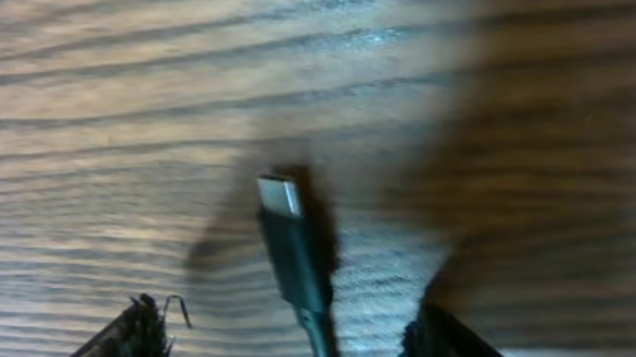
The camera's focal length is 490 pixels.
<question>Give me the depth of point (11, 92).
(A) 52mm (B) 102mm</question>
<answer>B</answer>
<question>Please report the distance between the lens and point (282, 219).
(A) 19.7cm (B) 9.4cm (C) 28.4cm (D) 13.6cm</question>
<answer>B</answer>
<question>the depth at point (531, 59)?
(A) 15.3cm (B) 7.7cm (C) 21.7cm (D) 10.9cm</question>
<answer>B</answer>
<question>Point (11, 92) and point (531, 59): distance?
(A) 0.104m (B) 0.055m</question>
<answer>A</answer>
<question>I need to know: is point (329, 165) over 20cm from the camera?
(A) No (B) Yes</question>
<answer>A</answer>
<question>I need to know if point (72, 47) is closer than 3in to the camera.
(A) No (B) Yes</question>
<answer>A</answer>
